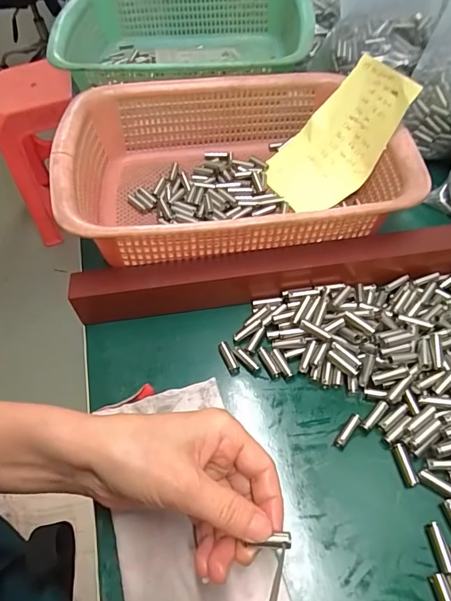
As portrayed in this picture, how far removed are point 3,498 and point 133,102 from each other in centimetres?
40.6

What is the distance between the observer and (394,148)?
361 mm

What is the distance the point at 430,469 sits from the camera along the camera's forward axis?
261 millimetres

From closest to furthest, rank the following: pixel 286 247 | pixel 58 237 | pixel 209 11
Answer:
1. pixel 286 247
2. pixel 209 11
3. pixel 58 237

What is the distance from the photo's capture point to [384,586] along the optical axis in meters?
0.23

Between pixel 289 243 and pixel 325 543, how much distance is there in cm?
21.1

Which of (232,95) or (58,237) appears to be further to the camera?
(58,237)

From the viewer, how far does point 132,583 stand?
0.23 metres

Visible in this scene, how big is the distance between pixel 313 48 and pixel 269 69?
0.14m

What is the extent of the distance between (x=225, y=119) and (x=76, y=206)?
0.724 feet

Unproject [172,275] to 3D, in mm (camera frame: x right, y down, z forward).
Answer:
(-40, -19, 320)

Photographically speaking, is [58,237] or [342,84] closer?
[342,84]

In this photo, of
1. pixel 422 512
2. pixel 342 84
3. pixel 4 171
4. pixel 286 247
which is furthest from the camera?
pixel 4 171

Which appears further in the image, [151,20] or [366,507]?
[151,20]

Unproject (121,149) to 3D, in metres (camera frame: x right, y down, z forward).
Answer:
(-0.112, -0.162, 0.449)

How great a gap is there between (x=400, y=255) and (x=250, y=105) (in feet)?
0.77

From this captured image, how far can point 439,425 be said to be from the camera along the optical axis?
0.27 m

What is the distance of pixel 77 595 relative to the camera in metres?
0.35

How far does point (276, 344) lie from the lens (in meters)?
0.32

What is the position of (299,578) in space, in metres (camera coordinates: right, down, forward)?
(0.042, 0.155, 0.233)

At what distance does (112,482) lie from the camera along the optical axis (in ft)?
0.69

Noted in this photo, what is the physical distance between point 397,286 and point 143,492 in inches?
9.81

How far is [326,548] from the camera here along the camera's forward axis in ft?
0.79
